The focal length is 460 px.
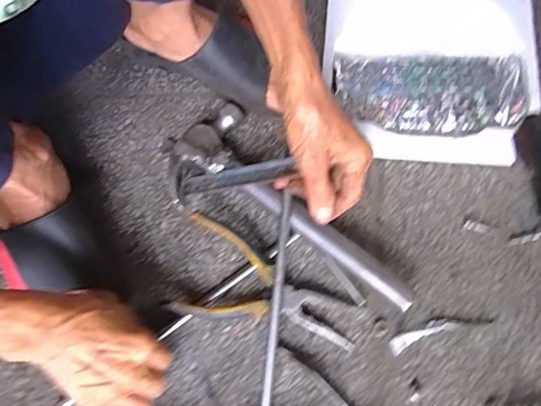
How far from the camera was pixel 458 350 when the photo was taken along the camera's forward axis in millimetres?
437

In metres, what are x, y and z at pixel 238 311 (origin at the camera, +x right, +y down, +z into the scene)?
(-0.030, 0.102, 0.441)

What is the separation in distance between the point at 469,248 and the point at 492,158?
0.097 meters

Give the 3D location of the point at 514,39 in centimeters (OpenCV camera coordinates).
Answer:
(26.3, -17.6, 48.1)

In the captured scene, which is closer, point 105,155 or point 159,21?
point 159,21

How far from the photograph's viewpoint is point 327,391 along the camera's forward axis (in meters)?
0.426

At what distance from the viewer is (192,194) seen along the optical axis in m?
0.505

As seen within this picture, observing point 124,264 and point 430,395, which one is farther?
point 124,264

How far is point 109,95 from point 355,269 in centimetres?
35.6

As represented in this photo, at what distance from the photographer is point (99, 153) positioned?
0.533 m

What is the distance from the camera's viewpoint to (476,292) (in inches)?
17.76

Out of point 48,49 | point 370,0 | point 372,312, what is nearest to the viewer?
point 48,49

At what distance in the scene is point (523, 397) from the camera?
0.421 meters

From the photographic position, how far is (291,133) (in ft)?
1.227

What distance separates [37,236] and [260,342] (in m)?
0.228

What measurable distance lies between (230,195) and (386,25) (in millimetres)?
259

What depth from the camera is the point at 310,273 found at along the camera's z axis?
1.539ft

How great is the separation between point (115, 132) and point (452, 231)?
39.0 centimetres

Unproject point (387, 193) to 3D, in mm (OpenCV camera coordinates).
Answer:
(126, -10, 491)

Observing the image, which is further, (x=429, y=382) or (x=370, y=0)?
(x=370, y=0)

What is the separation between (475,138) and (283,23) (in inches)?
9.17

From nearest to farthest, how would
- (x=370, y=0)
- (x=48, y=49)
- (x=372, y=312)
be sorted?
1. (x=48, y=49)
2. (x=372, y=312)
3. (x=370, y=0)

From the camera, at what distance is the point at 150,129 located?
535 mm
